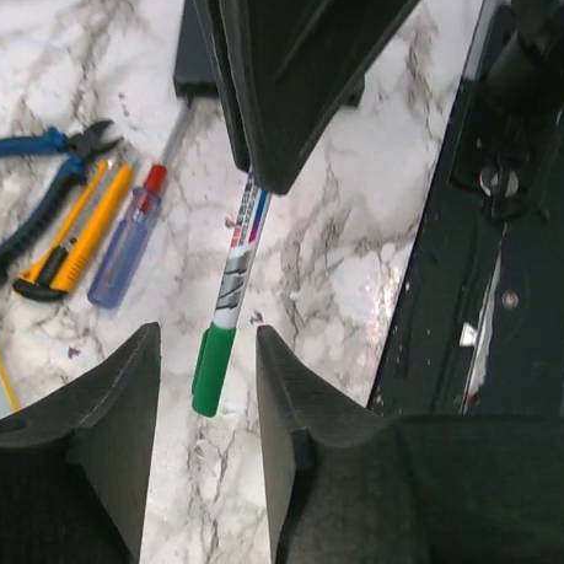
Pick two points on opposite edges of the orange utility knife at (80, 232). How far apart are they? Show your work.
Physical size ≈ 14.2 cm
Edge pixels: (33, 299), (137, 154)
Size in the image = sqrt((137 - 33)^2 + (299 - 154)^2) = 178 px
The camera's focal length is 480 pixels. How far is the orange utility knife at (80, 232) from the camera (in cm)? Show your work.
Distance = focal length * physical size / size in the image = 480 * 14.2 / 178 = 38.3 cm
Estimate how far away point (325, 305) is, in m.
0.358
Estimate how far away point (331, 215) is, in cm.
38.1
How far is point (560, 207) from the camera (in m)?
0.378
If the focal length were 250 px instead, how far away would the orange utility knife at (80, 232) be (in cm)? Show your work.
Distance = focal length * physical size / size in the image = 250 * 14.2 / 178 = 19.9 cm
